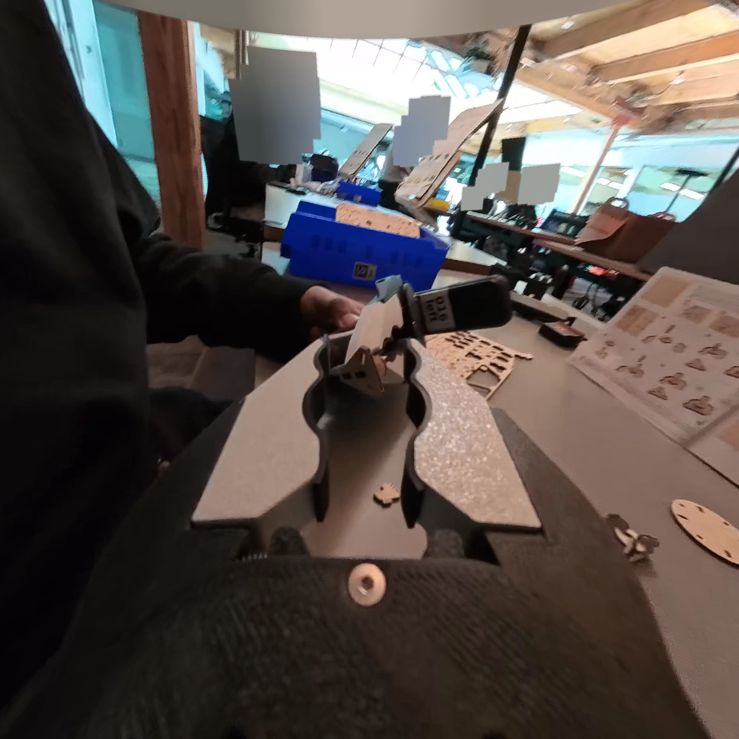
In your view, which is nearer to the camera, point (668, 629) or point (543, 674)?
point (543, 674)

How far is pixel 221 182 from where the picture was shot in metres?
1.927

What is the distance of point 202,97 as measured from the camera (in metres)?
4.749

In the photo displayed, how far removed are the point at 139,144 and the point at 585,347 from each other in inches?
250.07

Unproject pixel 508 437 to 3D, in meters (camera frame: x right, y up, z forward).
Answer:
(0.036, -0.018, 0.082)

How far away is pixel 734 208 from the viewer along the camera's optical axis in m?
0.395

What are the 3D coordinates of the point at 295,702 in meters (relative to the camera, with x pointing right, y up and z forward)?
(-0.009, -0.041, 0.039)

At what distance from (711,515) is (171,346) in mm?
1762

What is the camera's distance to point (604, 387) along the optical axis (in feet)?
1.394

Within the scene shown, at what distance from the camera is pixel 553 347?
0.522 metres

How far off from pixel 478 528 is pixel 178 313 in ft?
1.146

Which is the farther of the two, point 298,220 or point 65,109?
point 298,220

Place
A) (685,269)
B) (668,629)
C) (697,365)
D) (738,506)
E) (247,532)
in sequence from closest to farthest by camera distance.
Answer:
(247,532)
(668,629)
(738,506)
(697,365)
(685,269)

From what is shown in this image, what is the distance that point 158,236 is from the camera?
0.357 m

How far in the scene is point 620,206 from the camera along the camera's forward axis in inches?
73.68

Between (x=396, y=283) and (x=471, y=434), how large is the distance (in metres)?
0.197

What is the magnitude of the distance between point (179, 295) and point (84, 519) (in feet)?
0.697

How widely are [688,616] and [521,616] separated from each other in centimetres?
23.7

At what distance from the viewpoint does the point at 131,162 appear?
14.998 ft

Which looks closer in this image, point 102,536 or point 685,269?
point 102,536

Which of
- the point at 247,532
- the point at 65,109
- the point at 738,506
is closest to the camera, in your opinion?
the point at 247,532

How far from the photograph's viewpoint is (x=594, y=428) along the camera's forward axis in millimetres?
335

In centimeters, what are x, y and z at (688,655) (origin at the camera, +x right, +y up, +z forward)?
(16.7, -15.0, 16.5)
